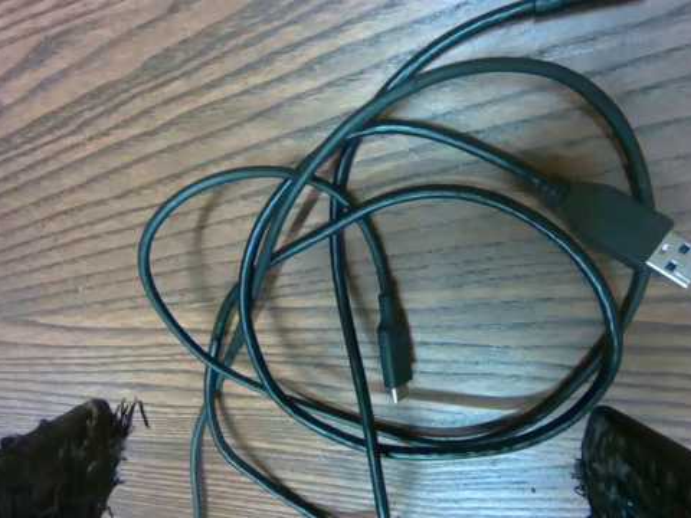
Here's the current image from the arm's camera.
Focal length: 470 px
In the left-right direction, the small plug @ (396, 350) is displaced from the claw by 1.4 cm right.
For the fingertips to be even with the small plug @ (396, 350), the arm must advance 7.2 cm.
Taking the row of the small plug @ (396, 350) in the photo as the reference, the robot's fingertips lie below it.
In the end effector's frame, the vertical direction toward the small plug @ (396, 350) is down.
